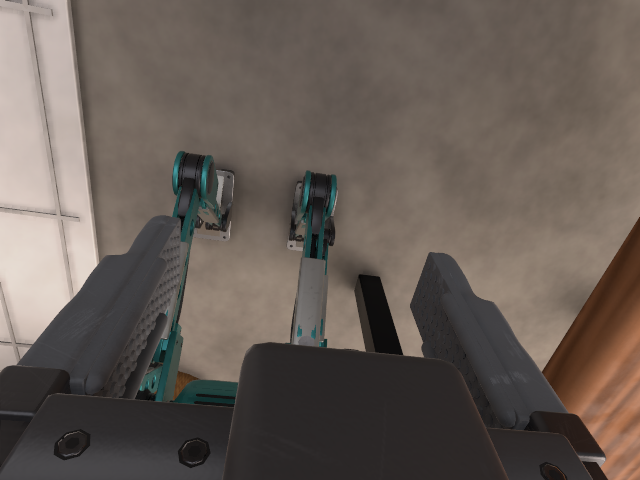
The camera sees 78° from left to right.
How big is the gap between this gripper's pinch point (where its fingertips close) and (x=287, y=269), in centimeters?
106.1

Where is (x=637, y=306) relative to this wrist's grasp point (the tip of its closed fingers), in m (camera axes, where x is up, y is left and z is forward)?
(-0.039, -0.238, 0.132)

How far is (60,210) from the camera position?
105.5cm

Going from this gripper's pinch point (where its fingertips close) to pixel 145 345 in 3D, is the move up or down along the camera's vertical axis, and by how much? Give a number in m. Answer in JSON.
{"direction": "down", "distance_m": 0.022}

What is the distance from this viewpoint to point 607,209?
115.5 centimetres

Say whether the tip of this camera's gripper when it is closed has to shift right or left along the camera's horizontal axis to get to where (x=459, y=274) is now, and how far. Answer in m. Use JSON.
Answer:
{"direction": "right", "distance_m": 0.057}

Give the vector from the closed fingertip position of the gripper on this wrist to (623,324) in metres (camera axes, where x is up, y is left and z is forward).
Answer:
(-0.054, -0.234, 0.141)

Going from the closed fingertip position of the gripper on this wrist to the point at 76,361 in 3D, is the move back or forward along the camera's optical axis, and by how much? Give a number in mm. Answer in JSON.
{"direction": "back", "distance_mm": 74}

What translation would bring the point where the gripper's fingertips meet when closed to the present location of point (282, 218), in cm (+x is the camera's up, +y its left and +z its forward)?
(7.1, 10.0, 96.8)

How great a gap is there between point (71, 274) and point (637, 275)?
4.248 feet

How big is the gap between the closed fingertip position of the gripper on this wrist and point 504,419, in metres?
0.087

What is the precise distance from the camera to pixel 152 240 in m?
0.128

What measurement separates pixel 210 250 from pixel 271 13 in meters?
0.642

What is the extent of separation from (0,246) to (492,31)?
1390 mm

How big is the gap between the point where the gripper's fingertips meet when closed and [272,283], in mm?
1093

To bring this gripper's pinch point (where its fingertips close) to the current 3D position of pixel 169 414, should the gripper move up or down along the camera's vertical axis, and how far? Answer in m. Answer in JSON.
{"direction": "down", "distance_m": 0.019}

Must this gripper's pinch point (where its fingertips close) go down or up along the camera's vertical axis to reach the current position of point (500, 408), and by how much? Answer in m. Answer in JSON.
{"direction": "down", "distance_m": 0.030}

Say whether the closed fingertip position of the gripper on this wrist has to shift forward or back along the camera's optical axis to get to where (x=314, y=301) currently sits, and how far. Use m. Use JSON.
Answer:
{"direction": "forward", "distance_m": 0.413}

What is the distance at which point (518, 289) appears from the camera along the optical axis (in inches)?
50.65

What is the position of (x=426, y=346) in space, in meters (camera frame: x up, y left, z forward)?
(-0.038, -0.038, 0.142)
